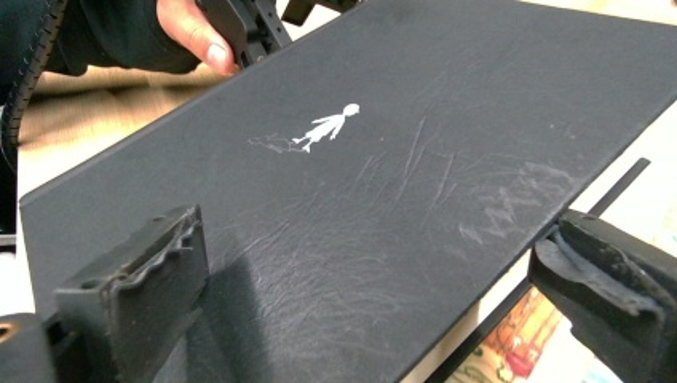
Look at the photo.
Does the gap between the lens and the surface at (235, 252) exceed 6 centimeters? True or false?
True
